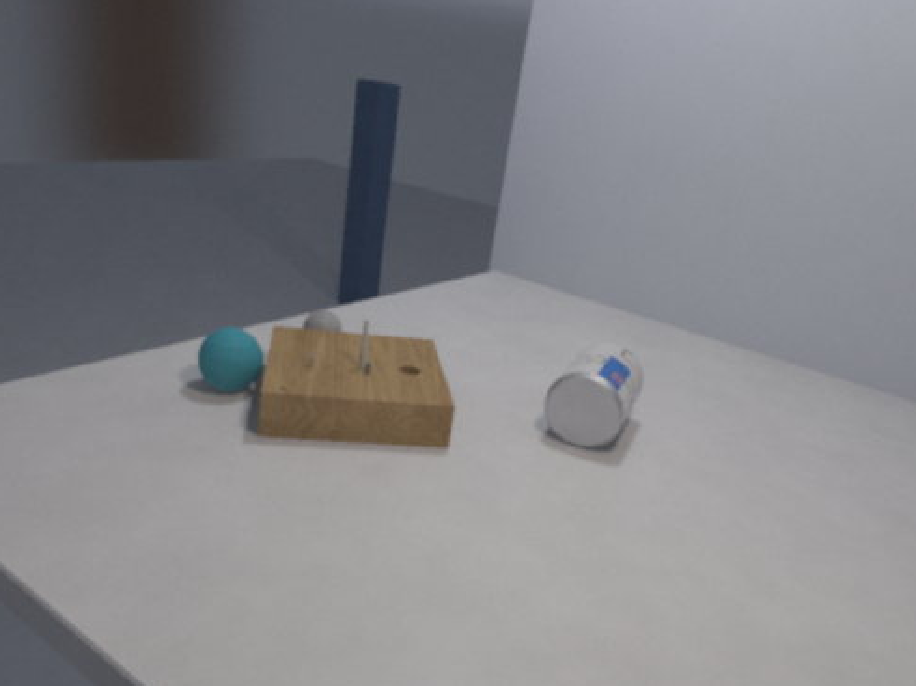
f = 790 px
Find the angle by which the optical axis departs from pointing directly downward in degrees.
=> Roughly 71°.
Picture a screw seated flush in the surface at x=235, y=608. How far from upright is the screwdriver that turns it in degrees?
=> Roughly 0°.
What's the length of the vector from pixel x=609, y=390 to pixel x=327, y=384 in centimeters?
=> Roughly 24.8 cm.
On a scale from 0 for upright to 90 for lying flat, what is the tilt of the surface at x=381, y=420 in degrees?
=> Roughly 0°.
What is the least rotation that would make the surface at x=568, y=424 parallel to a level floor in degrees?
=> Roughly 89°.
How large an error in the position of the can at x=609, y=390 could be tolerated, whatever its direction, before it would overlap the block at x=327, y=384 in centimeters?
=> Roughly 9.1 cm.
